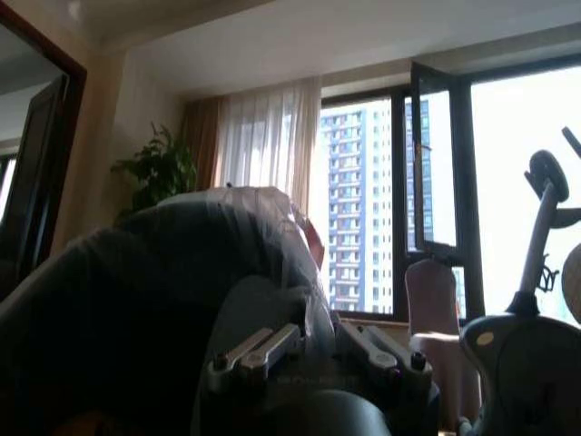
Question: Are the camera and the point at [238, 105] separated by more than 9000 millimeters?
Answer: no

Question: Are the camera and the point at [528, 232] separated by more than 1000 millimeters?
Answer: yes

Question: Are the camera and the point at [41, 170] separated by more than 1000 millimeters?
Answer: yes

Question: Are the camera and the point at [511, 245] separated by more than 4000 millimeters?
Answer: no

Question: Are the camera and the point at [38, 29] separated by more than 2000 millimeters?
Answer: yes

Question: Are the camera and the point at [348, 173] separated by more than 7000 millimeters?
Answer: no

